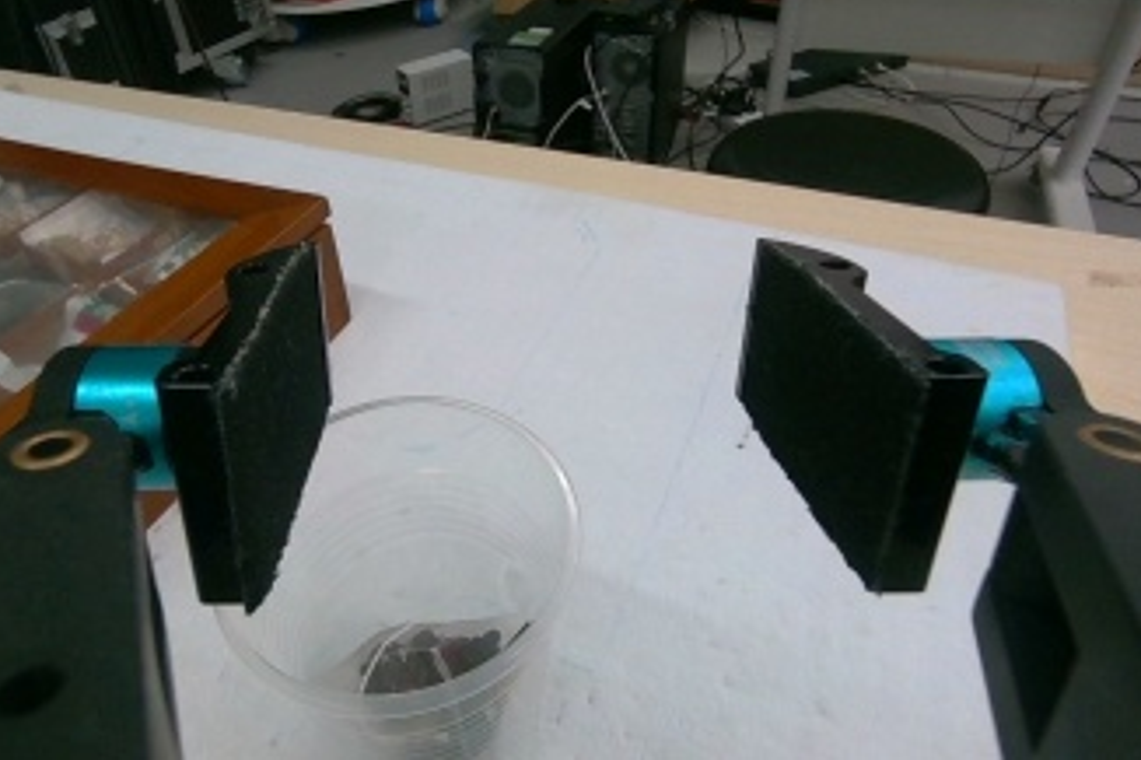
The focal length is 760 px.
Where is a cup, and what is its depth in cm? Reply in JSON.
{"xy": [407, 569], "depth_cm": 18.9}
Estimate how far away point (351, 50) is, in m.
2.61
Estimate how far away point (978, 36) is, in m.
1.48
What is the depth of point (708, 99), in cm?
194.4
